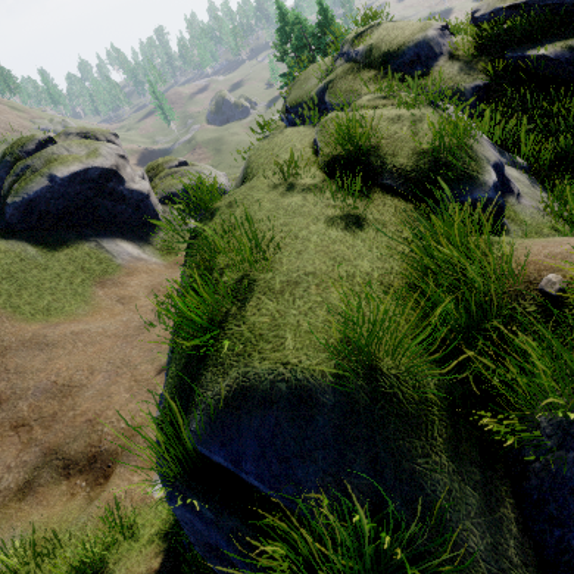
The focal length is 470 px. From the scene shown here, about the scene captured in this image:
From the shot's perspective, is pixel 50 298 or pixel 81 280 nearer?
pixel 50 298

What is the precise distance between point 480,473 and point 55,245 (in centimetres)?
1696

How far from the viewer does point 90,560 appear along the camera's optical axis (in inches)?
270

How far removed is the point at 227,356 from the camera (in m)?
4.18

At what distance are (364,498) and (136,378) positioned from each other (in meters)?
8.60

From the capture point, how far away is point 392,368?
3920 millimetres

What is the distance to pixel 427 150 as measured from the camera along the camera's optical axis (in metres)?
6.55

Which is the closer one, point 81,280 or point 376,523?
point 376,523

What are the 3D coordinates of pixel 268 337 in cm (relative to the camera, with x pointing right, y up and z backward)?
(-17, -41, -416)

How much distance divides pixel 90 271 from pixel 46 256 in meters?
1.63

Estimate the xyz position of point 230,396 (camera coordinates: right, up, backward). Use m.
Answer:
(-0.47, -0.85, -3.94)

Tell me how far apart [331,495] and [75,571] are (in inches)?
211

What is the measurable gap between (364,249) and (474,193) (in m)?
1.72

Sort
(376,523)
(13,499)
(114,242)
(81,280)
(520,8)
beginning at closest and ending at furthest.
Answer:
(376,523)
(13,499)
(520,8)
(81,280)
(114,242)

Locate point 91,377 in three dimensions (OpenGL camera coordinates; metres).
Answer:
(-4.90, -2.19, -11.90)

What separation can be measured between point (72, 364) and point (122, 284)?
17.1ft

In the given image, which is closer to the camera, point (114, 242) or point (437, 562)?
point (437, 562)

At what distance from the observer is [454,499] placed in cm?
364

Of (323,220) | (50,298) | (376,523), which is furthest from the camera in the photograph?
(50,298)

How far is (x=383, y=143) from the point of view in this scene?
709 centimetres

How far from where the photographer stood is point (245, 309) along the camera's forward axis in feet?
15.1

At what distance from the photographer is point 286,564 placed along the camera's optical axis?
135 inches

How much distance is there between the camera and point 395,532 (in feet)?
11.7
